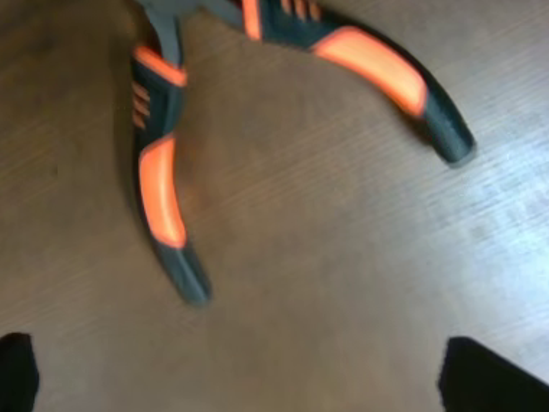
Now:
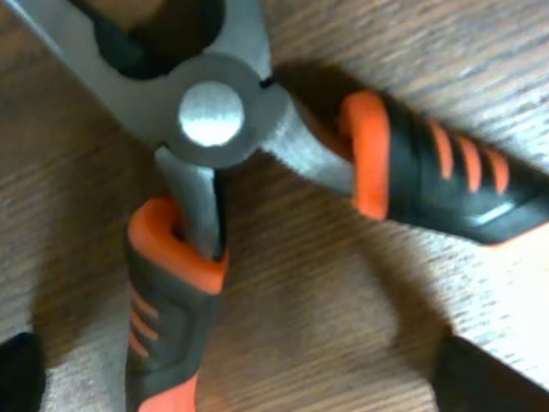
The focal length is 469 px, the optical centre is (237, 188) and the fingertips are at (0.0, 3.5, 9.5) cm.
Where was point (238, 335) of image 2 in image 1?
[200, 139]
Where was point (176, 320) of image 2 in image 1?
[158, 102]
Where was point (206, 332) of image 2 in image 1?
[176, 113]
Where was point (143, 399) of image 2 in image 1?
[141, 148]
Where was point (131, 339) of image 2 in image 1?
[137, 121]
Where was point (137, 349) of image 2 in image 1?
[138, 122]
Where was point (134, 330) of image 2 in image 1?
[136, 110]
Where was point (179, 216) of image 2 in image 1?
[159, 46]
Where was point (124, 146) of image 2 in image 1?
[130, 14]
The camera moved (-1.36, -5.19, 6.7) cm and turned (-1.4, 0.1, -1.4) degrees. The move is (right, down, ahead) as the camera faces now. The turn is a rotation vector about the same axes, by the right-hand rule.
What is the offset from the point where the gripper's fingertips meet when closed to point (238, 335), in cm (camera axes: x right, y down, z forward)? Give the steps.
In image 1: (200, 139)
Lens distortion: small
With the camera's turn undone = (200, 139) rotated by (1.4, -0.1, 1.4) degrees = (200, 126)
Parallax in y = 126 - 335 = -209 px
Pixels from centre = 126 - 188 = -62 px
Depth = (focal length * move down - pixels from centre * move ahead) / parallax = (469 * (-5.19) - (-62) * 6.7) / (-209) = (-2434.11 - (-415.4)) / (-209) = -2018.71 / (-209) = 9.7 cm
Right of the camera = (x - centre x) * depth / focal length = (238 - 237) * 9.7 / 469 = 0.0 cm
Down from the camera = (y - centre y) * depth / focal length = (335 - 188) * 9.7 / 469 = 3.0 cm
From the fingertips = (right, down, depth) - fingertips = (0.0, 3.0, 9.7) - (0.0, 3.5, 9.5) = (0.0, -0.5, 0.2) cm
Would the fingertips close on that exact spot? yes
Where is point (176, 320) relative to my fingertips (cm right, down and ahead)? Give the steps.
In image 1: (158, 102)
Lens distortion: small
With the camera's turn undone = (158, 102) rotated by (1.4, -0.1, 1.4) degrees = (159, 88)
Parallax in y = 88 - 320 = -232 px
Pixels from centre = 88 - 188 = -100 px
Depth = (focal length * move down - pixels from centre * move ahead) / parallax = (469 * (-5.19) - (-100) * 6.7) / (-232) = (-2434.11 - (-670)) / (-232) = -1764.11 / (-232) = 7.6 cm
Right of the camera = (x - centre x) * depth / focal length = (176 - 237) * 7.6 / 469 = -1.0 cm
Down from the camera = (y - centre y) * depth / focal length = (320 - 188) * 7.6 / 469 = 2.1 cm
From the fingertips = (right, down, depth) - fingertips = (-1.0, 2.1, 7.6) - (0.0, 3.5, 9.5) = (-1.0, -1.4, -1.9) cm
Would the fingertips close on that exact spot? no
